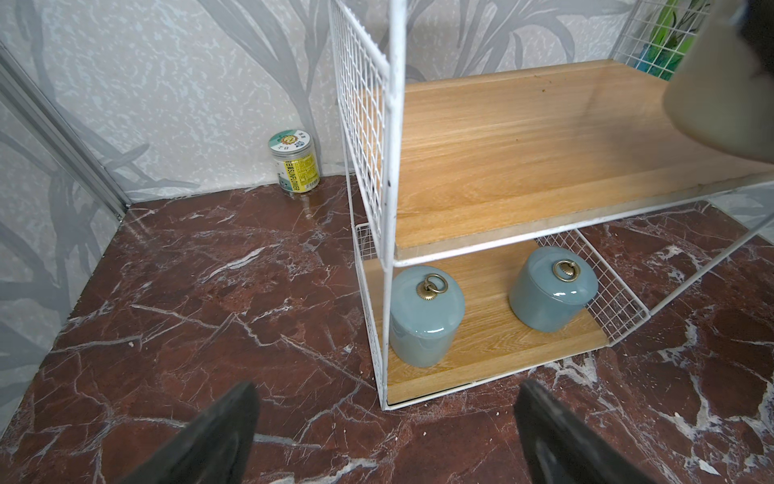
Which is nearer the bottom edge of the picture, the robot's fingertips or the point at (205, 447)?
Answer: the point at (205, 447)
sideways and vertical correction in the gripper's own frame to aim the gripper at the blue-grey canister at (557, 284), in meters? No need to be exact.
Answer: 0.19 meters to the right, 0.09 meters down
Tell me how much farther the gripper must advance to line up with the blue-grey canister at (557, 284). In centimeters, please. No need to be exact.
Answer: 18 centimeters
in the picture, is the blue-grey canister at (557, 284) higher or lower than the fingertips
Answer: higher
